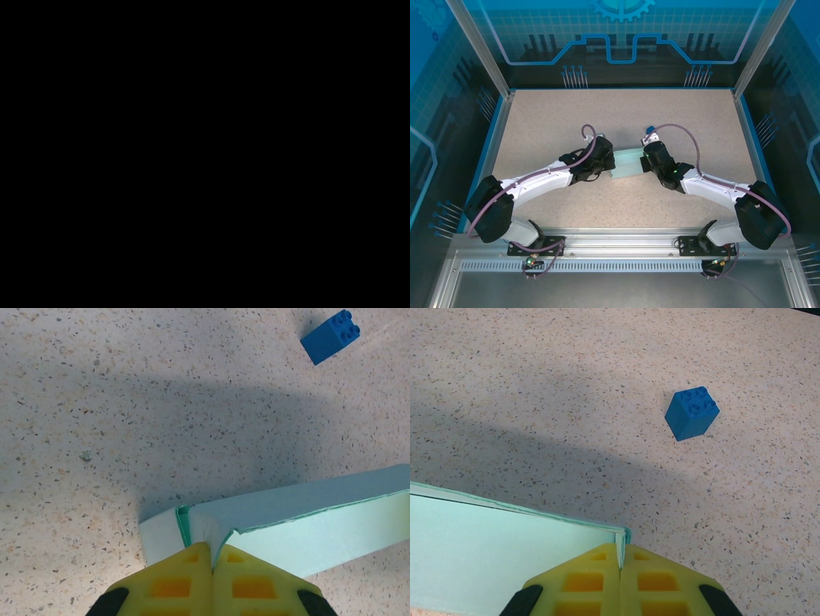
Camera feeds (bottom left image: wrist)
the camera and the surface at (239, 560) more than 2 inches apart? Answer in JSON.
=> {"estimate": true}
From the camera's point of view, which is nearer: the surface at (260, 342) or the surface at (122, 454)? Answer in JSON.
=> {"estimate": "surface at (122, 454)"}
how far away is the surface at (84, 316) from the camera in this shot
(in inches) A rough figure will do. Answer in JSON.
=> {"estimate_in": 8}
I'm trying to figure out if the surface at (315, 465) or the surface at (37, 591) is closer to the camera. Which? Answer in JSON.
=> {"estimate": "surface at (37, 591)"}
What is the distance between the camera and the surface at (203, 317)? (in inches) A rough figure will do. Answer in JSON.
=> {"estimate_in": 10}
